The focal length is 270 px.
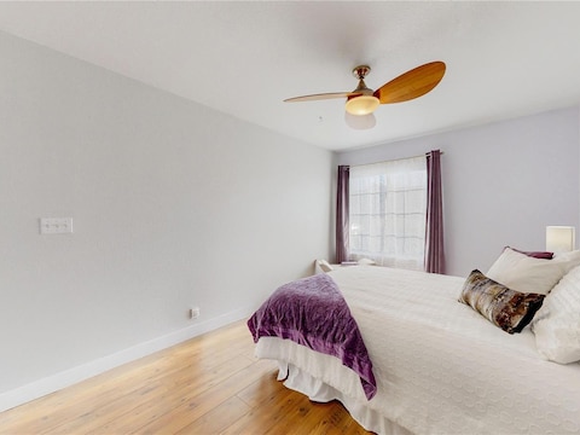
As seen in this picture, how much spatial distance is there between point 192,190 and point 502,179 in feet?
11.7

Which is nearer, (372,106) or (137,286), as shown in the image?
(372,106)

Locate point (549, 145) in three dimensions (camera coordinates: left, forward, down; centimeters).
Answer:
(-285, 275, -79)

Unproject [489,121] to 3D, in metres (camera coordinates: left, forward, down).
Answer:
(-2.42, 3.07, -1.16)

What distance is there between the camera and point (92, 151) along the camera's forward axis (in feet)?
7.29

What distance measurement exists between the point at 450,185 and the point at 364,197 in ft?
4.30

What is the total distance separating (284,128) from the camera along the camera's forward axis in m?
3.56

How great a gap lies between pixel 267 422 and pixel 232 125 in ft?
9.32

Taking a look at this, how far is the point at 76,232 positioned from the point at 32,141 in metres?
0.68

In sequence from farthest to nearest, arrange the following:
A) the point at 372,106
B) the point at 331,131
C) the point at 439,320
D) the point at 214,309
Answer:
the point at 331,131
the point at 214,309
the point at 372,106
the point at 439,320

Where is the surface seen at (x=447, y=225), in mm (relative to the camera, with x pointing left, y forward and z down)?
(-2157, 3498, 106)

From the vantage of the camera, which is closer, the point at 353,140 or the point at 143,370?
the point at 143,370

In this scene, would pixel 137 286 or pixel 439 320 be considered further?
pixel 137 286

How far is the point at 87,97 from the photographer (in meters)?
2.19

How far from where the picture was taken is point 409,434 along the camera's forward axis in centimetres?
141

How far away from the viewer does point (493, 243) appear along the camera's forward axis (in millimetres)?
3136

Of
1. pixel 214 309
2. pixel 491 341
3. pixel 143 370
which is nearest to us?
pixel 491 341

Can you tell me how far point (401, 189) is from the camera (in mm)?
3934

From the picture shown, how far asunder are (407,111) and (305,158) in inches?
66.0

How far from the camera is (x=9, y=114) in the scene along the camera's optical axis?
1.89 m

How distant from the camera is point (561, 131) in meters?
2.68

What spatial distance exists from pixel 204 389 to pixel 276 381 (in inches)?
20.2

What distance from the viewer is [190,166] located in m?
2.83
